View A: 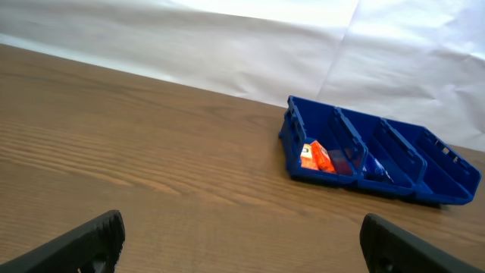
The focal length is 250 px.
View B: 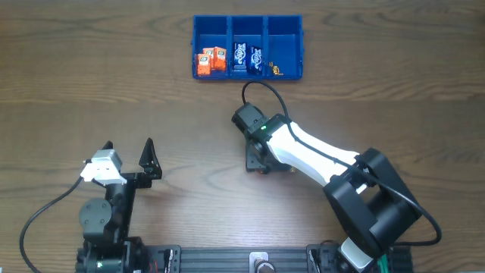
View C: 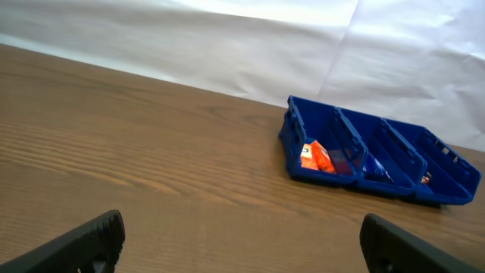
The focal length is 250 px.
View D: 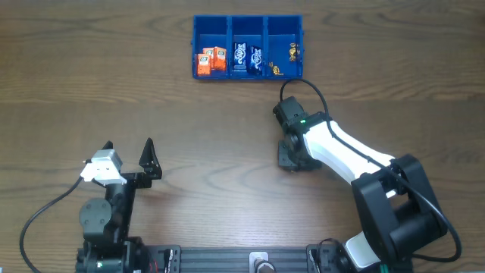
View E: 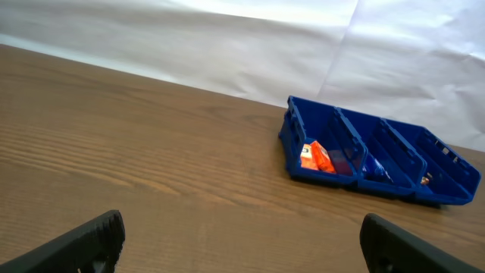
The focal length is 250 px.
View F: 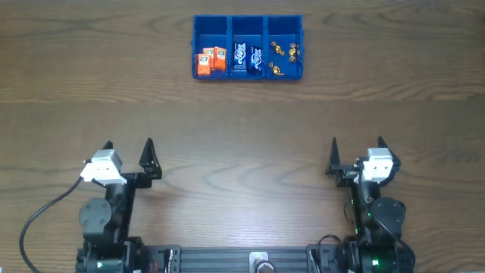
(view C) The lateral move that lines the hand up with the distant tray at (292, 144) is 72 mm to the right.
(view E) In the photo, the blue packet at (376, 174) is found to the right of the gripper.
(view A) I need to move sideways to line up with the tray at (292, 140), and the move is 72 mm to the right.
